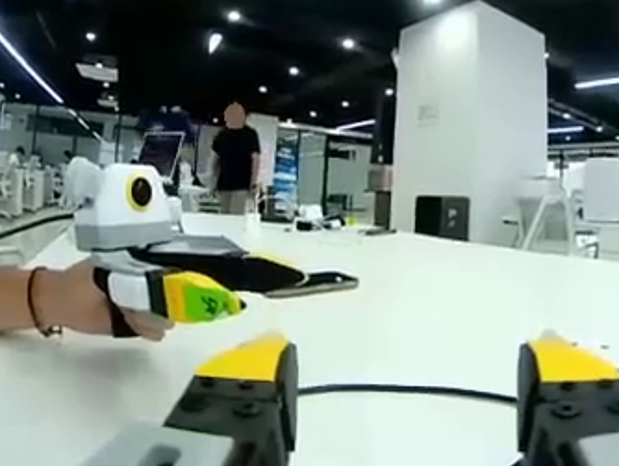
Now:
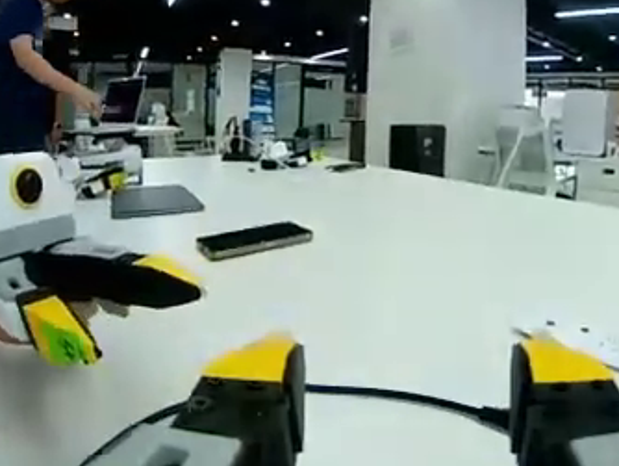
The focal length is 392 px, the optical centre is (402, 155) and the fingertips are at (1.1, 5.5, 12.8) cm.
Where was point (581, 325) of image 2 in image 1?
[600, 343]
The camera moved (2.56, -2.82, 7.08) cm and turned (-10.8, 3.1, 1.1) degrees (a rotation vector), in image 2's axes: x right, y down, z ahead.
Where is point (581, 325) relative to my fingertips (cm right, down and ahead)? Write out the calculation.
Match in image 1: (600, 343)
Lens distortion: too large to triangulate
Depth by eye ~ 30.7 cm
Right of the camera ~ 16.3 cm
Down from the camera ~ 15.6 cm
Offset = (right, down, depth) - fingertips = (16.3, 15.6, 30.7) - (1.1, 5.5, 12.8) = (15.2, 10.1, 17.9) cm
Would closing now pinch that exact spot? no
